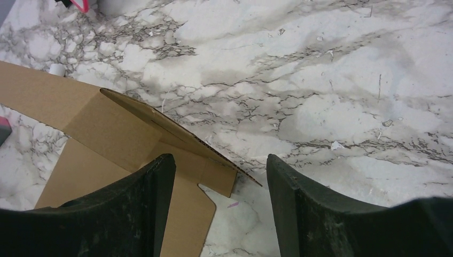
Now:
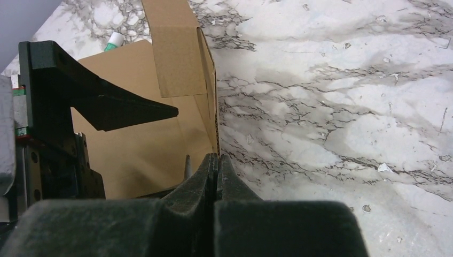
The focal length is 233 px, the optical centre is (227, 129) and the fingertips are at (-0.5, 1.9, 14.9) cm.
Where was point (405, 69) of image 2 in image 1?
[338, 44]
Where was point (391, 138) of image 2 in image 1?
[337, 115]
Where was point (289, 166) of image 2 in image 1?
[249, 164]
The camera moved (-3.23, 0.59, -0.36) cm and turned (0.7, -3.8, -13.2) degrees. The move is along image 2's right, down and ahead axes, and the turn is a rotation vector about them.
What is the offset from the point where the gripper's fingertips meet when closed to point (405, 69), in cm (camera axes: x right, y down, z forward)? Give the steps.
Same point in image 1: (338, 44)
Lens distortion: small
Corrected for the turn = (338, 44) rotated by (-0.7, 3.8, 13.2) degrees = (374, 74)
Disparity in x = 374 - 405 = -31 px
Pixels from centre = 374 - 227 = 147 px
Depth = (focal length * move right - pixels from centre * move ahead) / disparity = (233 * (-3.23) - 147 * (-0.36)) / (-31) = (-752.59 - (-52.92)) / (-31) = -699.67 / (-31) = 22.6 cm
Right of the camera ≈ 17.5 cm
Down from the camera ≈ -6.0 cm
From the fingertips = (right, down, depth) - fingertips = (17.5, -6.0, 22.6) - (-0.5, 1.9, 14.9) = (18.0, -7.9, 7.7) cm
Is that point where the fingertips would close? no
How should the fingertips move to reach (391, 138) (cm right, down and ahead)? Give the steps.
Same point in image 1: (337, 115)
Lens distortion: small
Corrected for the turn = (337, 115) rotated by (-0.7, 3.8, 13.2) degrees = (356, 146)
Disparity in x = 356 - 391 = -35 px
Pixels from centre = 356 - 227 = 129 px
Depth = (focal length * move right - pixels from centre * move ahead) / disparity = (233 * (-3.23) - 129 * (-0.36)) / (-35) = (-752.59 - (-46.44)) / (-35) = -706.15 / (-35) = 20.2 cm
Right of the camera ≈ 14.4 cm
Down from the camera ≈ 0.8 cm
From the fingertips = (right, down, depth) - fingertips = (14.4, 0.8, 20.2) - (-0.5, 1.9, 14.9) = (14.9, -1.1, 5.3) cm
Is that point where the fingertips would close? no
